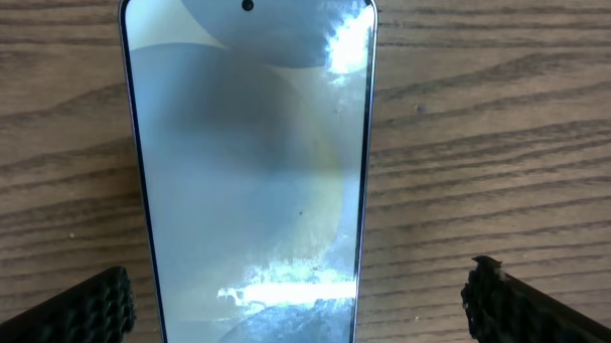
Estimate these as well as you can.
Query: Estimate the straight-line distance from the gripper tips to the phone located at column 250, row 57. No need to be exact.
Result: 3 inches.
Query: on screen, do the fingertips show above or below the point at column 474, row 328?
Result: Above.
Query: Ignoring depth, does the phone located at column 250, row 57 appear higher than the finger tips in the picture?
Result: Yes.
